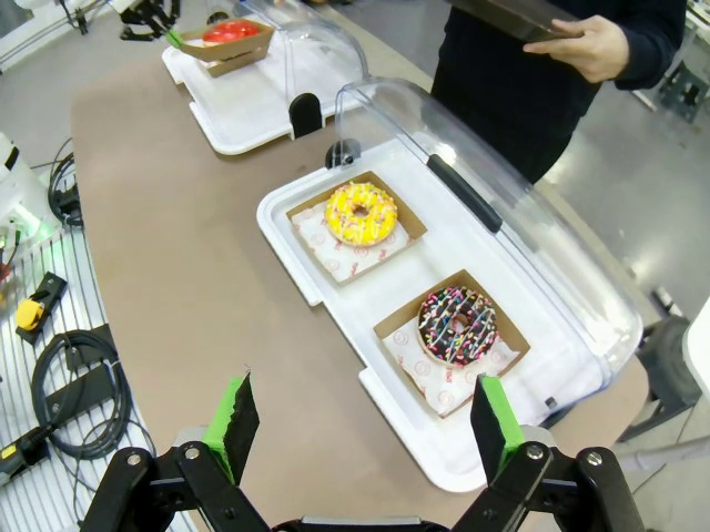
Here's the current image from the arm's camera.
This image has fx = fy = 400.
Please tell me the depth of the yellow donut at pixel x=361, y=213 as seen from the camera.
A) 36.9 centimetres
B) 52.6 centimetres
B
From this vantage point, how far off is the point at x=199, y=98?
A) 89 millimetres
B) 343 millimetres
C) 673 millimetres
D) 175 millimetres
C
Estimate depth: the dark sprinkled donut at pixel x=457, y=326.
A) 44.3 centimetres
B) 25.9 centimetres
A
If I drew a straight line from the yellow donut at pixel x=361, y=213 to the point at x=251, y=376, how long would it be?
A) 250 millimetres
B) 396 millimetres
A
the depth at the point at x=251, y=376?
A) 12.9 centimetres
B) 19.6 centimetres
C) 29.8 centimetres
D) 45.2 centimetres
D
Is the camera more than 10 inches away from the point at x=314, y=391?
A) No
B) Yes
B
